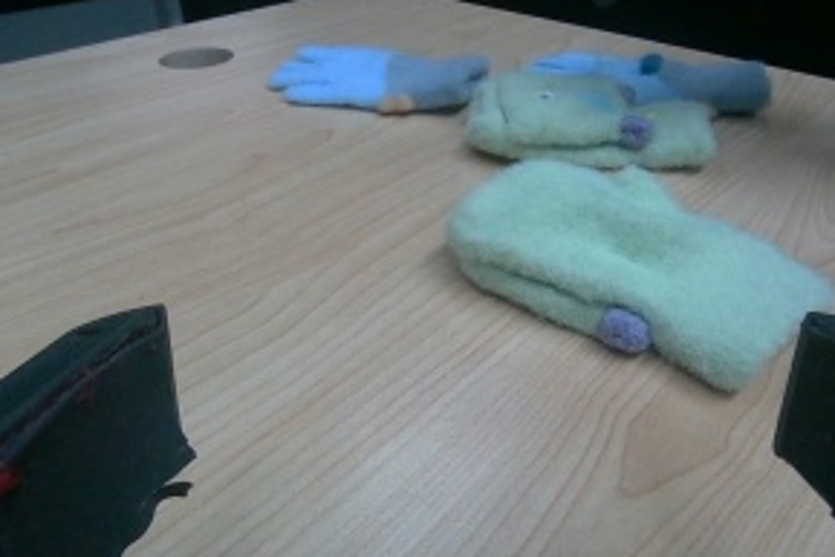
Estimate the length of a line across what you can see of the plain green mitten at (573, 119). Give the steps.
Actual size ≈ 11.2 cm
Edge pixels: (471, 108), (712, 134)
Size in the image = sqrt((712 - 471)^2 + (134 - 108)^2) = 242 px
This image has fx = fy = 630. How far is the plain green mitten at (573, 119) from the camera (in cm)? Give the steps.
Distance = focal length * actual size / size in the image = 630 * 11.2 / 242 = 29.2 cm
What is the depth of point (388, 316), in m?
0.205
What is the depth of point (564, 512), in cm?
14.7
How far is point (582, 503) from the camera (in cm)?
14.9
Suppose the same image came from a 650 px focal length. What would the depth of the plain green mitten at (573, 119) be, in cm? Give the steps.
Distance = focal length * actual size / size in the image = 650 * 11.2 / 242 = 30.1 cm
